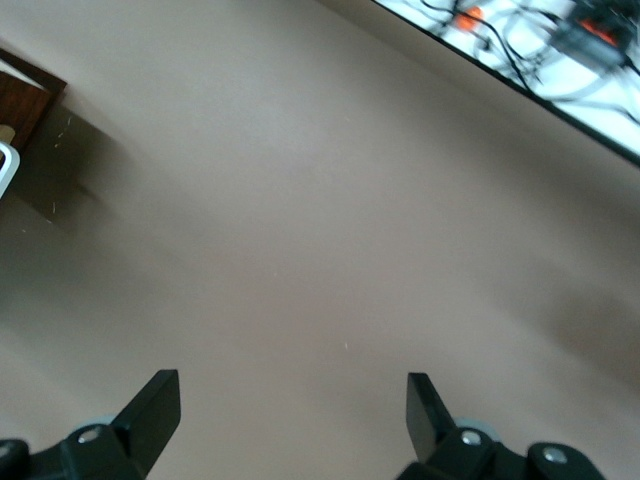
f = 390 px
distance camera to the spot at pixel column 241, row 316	58 centimeters
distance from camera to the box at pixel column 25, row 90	54 centimeters
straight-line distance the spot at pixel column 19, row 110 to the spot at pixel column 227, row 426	55 centimeters
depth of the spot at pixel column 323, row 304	57 centimeters
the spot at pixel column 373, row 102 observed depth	56 centimeters
